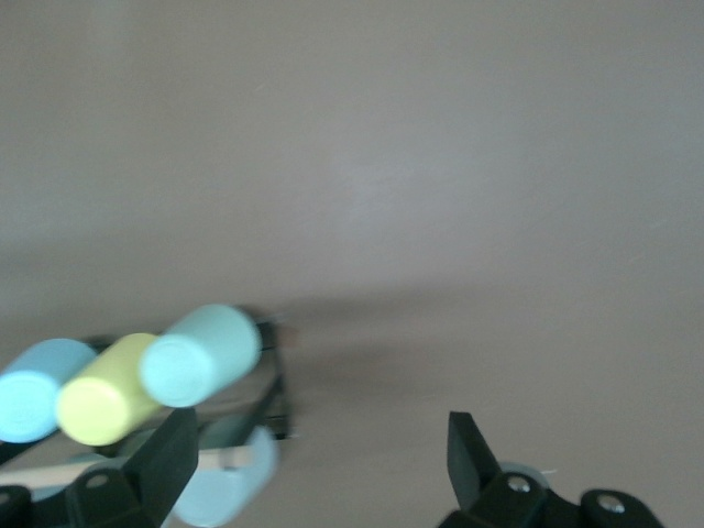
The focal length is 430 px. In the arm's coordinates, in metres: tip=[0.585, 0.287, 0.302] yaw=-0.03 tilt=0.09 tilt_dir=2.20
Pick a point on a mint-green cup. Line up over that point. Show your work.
Mint-green cup: pixel (200, 355)
Going straight down, the gripper lands at: (358, 307)
Error right in the picture: about -0.112 m
Error up in the picture: about -0.013 m
Picture right, in the arm's axes = (cos(yaw), sin(yaw)) = (cos(-0.03), sin(-0.03)) = (1.000, -0.030)
Picture up, in the arm's axes = (-sin(yaw), cos(yaw)) = (0.030, 1.000)
Move = error right * picture right + error up * picture up = -0.112 * (1.000, -0.030) + (-0.013) * (0.030, 1.000) = (-0.112, -0.010) m
New position = tip + move = (0.585, 0.287) + (-0.112, -0.010) = (0.473, 0.277) m
Distance to move = sqrt((-0.112)^2 + (-0.010)^2) = 0.112 m
Already lined up (within 0.02 m)? 0.112 >= 0.02, so no
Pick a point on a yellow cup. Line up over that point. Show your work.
Yellow cup: pixel (105, 392)
Going straight down, the gripper lands at: (358, 307)
Error right in the picture: about -0.184 m
Error up in the picture: about -0.040 m
Picture right, in the arm's axes = (cos(yaw), sin(yaw)) = (cos(-0.03), sin(-0.03)) = (1.000, -0.030)
Picture up, in the arm's axes = (-sin(yaw), cos(yaw)) = (0.030, 1.000)
Move = error right * picture right + error up * picture up = -0.184 * (1.000, -0.030) + (-0.040) * (0.030, 1.000) = (-0.185, -0.034) m
New position = tip + move = (0.585, 0.287) + (-0.185, -0.034) = (0.400, 0.253) m
Distance to move = sqrt((-0.185)^2 + (-0.034)^2) = 0.188 m
Already lined up (within 0.02 m)? 0.188 >= 0.02, so no
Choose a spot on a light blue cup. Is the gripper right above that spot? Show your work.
Light blue cup: pixel (33, 388)
Going straight down, the gripper lands at: (358, 307)
Error right in the picture: about -0.248 m
Error up in the picture: about -0.040 m
Picture right, in the arm's axes = (cos(yaw), sin(yaw)) = (cos(-0.03), sin(-0.03)) = (1.000, -0.030)
Picture up, in the arm's axes = (-sin(yaw), cos(yaw)) = (0.030, 1.000)
Move = error right * picture right + error up * picture up = -0.248 * (1.000, -0.030) + (-0.040) * (0.030, 1.000) = (-0.249, -0.033) m
New position = tip + move = (0.585, 0.287) + (-0.249, -0.033) = (0.336, 0.254) m
Distance to move = sqrt((-0.249)^2 + (-0.033)^2) = 0.251 m
Lined up (within 0.02 m)? 0.251 >= 0.02, so no
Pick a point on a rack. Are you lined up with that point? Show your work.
Rack: pixel (277, 388)
Going straight down, the gripper lands at: (358, 307)
Error right in the picture: about -0.087 m
Error up in the picture: about -0.086 m
Picture right, in the arm's axes = (cos(yaw), sin(yaw)) = (cos(-0.03), sin(-0.03)) = (1.000, -0.030)
Picture up, in the arm's axes = (-sin(yaw), cos(yaw)) = (0.030, 1.000)
Move = error right * picture right + error up * picture up = -0.087 * (1.000, -0.030) + (-0.086) * (0.030, 1.000) = (-0.090, -0.083) m
New position = tip + move = (0.585, 0.287) + (-0.090, -0.083) = (0.495, 0.204) m
Distance to move = sqrt((-0.090)^2 + (-0.083)^2) = 0.122 m
Lined up (within 0.02 m)? 0.122 >= 0.02, so no
